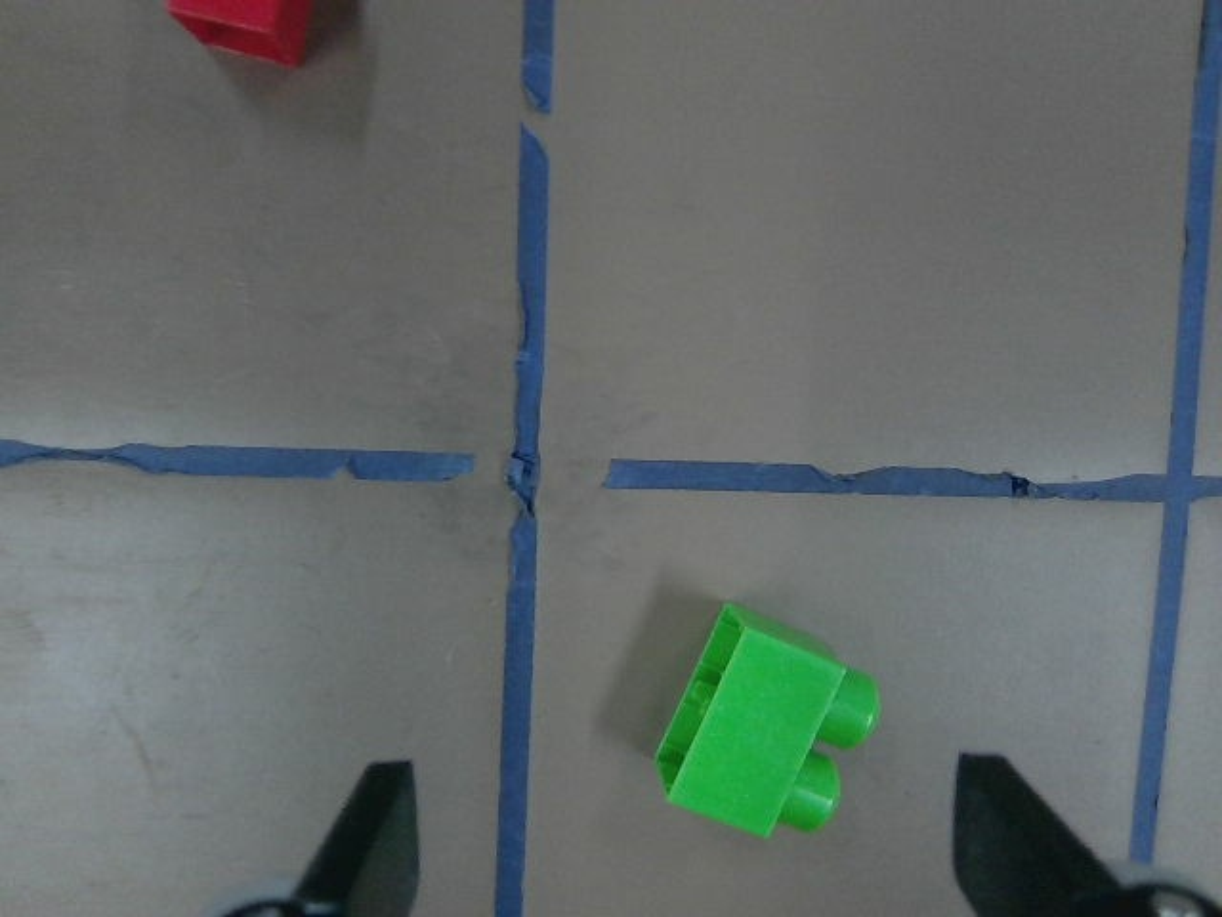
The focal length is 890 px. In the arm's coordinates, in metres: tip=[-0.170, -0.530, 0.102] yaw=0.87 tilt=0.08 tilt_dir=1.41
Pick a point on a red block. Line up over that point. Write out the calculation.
Red block: at (231, 27)
Spot straight below the gripper: (627, 611)
Offset right in the picture: about -0.109 m
Offset up in the picture: about 0.175 m
Picture right, in the arm's axes = (cos(yaw), sin(yaw)) = (cos(0.87), sin(0.87)) = (0.645, 0.764)
Picture up, in the arm's axes = (-sin(yaw), cos(yaw)) = (-0.764, 0.645)
Move = offset right * picture right + offset up * picture up = -0.109 * (0.645, 0.764) + 0.175 * (-0.764, 0.645) = (-0.204, 0.030) m
New position = tip + move = (-0.170, -0.530) + (-0.204, 0.030) = (-0.374, -0.500) m
Length of the move = sqrt((-0.204)^2 + 0.030^2) = 0.206 m
Lined up to begin with (within 0.02 m)? 0.206 >= 0.02, so no
